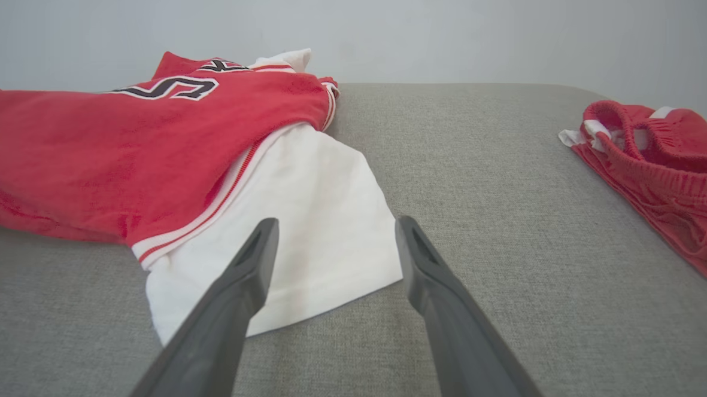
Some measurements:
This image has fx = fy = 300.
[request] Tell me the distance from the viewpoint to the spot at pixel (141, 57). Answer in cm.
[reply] 55.8 cm.
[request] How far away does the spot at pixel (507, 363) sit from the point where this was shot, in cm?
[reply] It's about 5.7 cm away.
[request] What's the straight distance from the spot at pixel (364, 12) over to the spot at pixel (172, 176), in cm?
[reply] Estimated: 47.3 cm.
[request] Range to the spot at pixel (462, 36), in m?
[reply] Its depth is about 0.518 m.
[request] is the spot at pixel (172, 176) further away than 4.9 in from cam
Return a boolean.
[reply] true
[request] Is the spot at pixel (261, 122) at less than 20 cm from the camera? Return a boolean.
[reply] true
